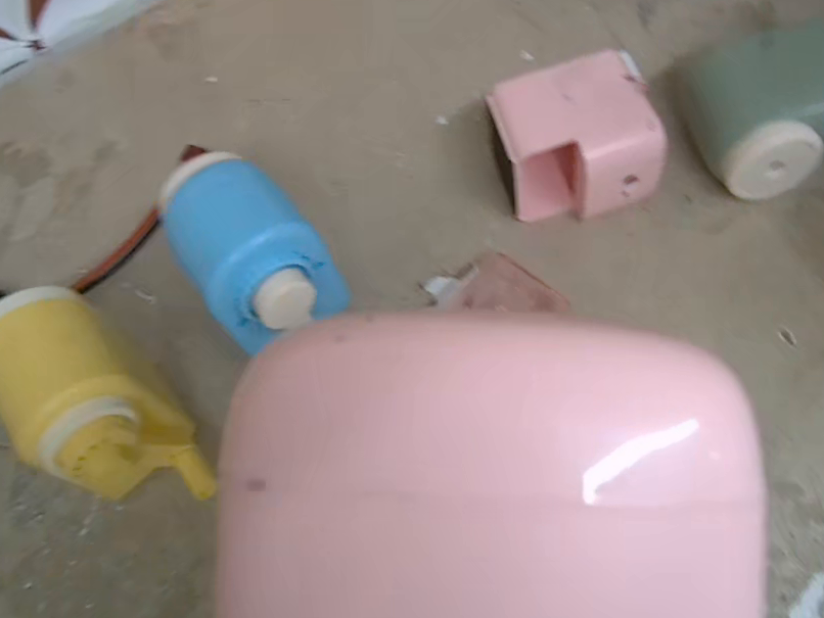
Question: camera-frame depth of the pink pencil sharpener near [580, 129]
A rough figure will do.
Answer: 0.34 meters

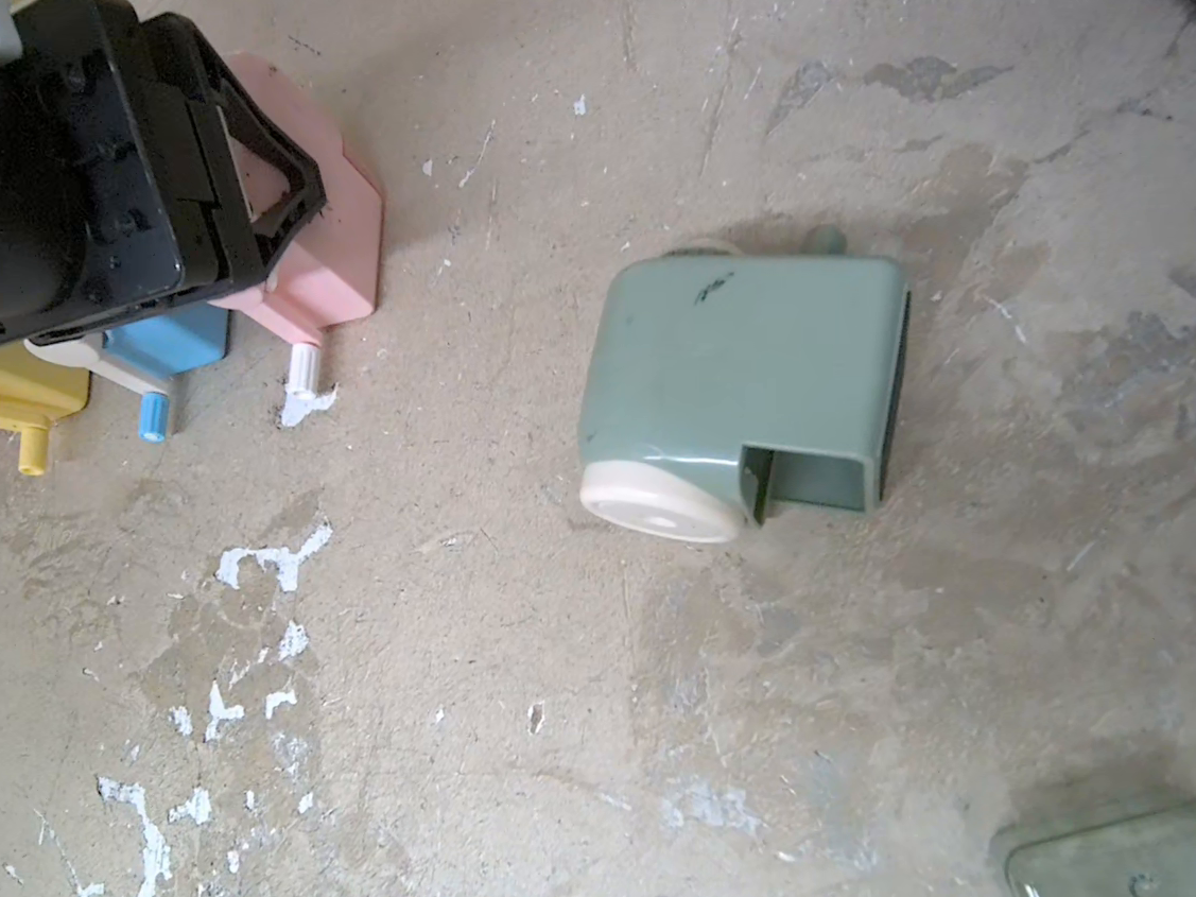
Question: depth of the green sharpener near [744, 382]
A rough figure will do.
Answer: 0.18 meters

